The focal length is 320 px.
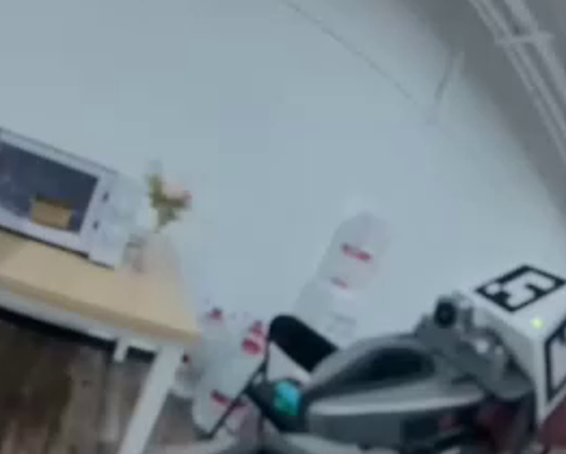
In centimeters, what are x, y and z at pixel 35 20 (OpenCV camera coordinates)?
(-107.7, -97.8, 114.2)

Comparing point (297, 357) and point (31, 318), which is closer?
point (297, 357)

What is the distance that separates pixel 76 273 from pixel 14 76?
116.4 centimetres

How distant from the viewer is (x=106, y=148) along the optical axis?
138.6 centimetres

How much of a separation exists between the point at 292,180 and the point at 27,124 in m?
1.350

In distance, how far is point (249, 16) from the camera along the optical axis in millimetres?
1558

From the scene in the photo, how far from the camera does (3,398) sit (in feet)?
2.896

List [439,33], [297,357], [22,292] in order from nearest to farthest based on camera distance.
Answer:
[22,292]
[297,357]
[439,33]

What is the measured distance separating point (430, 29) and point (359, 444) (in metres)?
2.605

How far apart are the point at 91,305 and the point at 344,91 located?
68.79 inches

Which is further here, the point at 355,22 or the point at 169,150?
the point at 355,22

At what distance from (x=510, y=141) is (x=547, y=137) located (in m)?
0.731

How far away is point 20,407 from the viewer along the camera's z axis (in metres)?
0.896

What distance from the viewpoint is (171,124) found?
1494 millimetres

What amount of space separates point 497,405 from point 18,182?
46.78 inches

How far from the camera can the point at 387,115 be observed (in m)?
2.013

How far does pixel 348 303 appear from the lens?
1822 millimetres

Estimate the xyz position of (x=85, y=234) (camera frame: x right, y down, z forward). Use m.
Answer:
(-0.520, 0.009, 0.774)

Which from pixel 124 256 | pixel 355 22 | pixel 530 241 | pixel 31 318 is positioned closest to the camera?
pixel 124 256

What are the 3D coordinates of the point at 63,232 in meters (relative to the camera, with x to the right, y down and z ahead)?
(-0.575, 0.000, 0.754)

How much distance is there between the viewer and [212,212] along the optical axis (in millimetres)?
1655

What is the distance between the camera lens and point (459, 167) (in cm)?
236.0

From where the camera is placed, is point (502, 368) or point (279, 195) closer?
point (502, 368)
